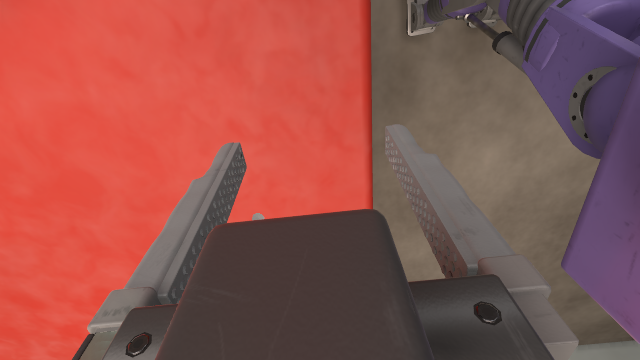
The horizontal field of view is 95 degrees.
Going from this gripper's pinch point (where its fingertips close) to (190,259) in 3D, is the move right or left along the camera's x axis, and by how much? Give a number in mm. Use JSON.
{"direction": "left", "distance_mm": 38}

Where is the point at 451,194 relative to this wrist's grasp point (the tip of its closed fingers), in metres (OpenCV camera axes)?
(0.050, 0.024, -0.065)

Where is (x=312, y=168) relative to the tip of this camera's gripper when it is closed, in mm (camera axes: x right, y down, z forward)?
(-4, 7, 127)

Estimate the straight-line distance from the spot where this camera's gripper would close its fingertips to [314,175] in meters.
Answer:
0.132

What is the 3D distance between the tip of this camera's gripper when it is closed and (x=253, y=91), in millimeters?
115

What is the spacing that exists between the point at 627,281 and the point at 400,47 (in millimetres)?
859

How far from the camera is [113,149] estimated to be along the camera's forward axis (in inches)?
10.87

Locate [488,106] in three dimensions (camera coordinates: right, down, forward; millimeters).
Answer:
(603, -263, 1048)

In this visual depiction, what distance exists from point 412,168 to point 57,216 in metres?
0.378

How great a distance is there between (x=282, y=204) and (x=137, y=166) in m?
0.147

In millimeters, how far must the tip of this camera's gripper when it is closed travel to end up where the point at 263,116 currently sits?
114

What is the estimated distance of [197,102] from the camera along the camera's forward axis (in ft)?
0.837

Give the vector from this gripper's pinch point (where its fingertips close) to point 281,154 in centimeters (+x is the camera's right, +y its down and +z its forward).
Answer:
(-3.4, -0.6, 11.7)

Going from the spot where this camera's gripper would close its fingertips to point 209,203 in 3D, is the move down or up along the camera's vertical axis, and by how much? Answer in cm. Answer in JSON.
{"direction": "down", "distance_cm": 2.8}

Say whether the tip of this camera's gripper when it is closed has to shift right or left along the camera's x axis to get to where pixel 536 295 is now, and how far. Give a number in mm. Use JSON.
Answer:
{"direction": "right", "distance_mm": 54}

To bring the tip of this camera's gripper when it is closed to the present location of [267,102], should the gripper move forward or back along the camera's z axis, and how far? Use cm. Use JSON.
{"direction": "forward", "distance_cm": 9.0}

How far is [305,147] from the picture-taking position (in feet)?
0.924

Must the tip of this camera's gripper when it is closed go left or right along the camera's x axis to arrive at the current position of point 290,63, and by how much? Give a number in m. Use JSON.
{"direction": "left", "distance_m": 0.021}

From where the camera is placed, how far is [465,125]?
42.68 inches

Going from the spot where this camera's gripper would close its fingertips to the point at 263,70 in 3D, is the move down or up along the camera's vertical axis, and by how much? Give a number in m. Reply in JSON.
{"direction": "up", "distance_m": 0.072}
